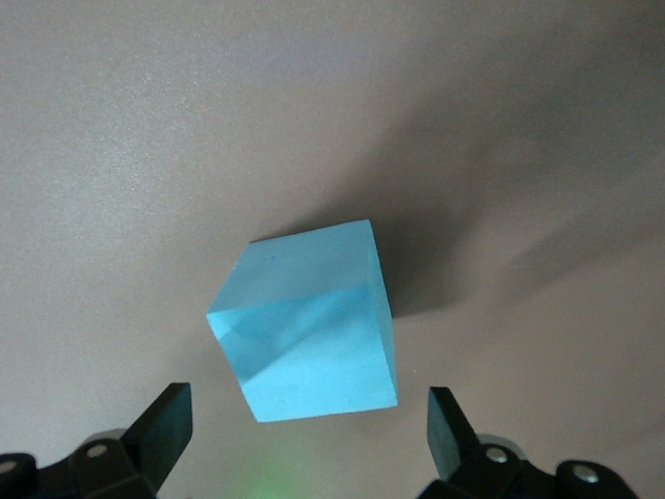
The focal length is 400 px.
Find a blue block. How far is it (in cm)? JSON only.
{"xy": [298, 316], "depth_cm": 14.3}
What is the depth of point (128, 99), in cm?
16.8
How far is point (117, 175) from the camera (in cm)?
18.5
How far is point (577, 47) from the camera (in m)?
0.149
